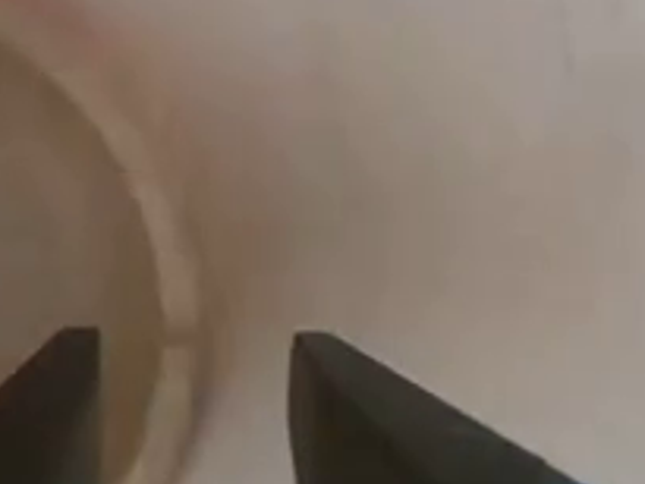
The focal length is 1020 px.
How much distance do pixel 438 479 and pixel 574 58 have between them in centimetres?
11.7

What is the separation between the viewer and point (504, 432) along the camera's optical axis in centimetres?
18.6

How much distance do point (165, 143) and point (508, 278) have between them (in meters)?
0.062

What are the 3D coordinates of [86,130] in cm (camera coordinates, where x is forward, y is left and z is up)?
(16.4, 3.9, 1.8)

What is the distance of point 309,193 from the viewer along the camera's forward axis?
0.180 metres

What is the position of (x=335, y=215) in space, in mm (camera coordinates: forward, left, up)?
(181, -1, 5)

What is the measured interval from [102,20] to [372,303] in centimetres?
6.8

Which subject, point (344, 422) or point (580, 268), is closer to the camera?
point (344, 422)

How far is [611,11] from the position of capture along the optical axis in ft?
0.588

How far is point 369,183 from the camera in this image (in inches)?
7.10

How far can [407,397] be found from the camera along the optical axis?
95 millimetres

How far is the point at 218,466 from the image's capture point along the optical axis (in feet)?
0.605

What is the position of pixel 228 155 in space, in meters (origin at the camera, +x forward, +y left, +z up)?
(0.178, 0.017, 0.015)

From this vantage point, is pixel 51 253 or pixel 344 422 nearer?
pixel 344 422

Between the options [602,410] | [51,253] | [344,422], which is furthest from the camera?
[602,410]

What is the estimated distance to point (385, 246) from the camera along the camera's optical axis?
0.595 ft

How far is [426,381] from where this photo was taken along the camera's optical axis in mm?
184

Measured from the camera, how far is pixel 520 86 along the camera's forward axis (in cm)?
18.0

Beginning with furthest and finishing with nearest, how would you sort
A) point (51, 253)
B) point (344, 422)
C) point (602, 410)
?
point (602, 410), point (51, 253), point (344, 422)

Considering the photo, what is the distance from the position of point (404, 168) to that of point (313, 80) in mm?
21

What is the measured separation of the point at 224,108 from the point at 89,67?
0.081 ft
